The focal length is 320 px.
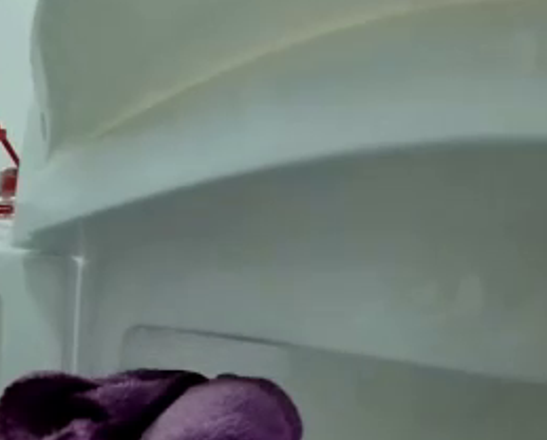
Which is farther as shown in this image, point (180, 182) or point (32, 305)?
point (32, 305)

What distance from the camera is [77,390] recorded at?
0.221ft

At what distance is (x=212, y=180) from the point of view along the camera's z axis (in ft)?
0.185

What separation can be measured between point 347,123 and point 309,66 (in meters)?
0.011

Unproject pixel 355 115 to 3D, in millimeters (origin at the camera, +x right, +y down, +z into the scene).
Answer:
(11, -14, 47)

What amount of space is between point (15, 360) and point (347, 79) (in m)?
0.153

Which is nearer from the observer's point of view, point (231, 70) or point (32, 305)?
point (231, 70)

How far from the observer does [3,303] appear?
4.06 inches

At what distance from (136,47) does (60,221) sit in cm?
5.1

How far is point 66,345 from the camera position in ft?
0.360

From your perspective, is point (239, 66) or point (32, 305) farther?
point (32, 305)

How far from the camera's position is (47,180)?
85mm

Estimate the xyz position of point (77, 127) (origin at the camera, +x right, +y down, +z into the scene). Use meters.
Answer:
(-0.049, -0.027, 0.075)

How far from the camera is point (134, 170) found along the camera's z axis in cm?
6.5

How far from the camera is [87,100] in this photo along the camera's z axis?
0.069 m

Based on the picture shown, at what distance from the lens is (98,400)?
0.221ft

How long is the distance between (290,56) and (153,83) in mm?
27
